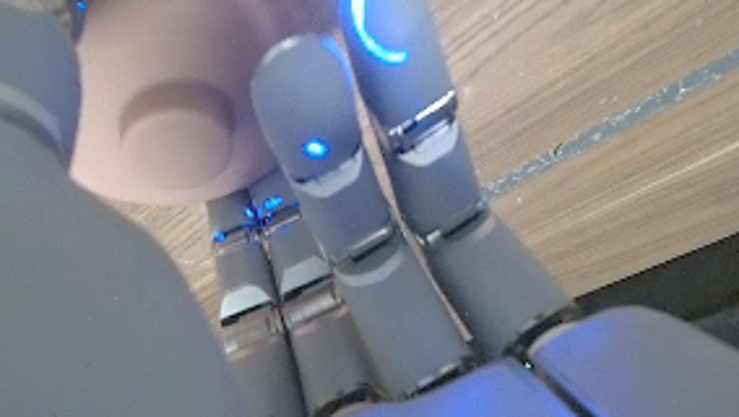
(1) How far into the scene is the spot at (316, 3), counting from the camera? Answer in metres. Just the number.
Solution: 0.220
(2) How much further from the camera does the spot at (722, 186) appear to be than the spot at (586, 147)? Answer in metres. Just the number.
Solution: 0.083
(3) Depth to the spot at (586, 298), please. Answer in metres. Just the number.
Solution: 0.557
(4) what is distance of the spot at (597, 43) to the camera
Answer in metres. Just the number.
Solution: 0.274
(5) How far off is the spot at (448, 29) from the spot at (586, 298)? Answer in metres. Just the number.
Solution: 0.384
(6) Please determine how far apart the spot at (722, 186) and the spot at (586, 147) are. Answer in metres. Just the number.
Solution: 0.150
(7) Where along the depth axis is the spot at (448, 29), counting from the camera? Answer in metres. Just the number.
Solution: 0.246
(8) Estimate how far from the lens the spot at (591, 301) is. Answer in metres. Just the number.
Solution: 0.555
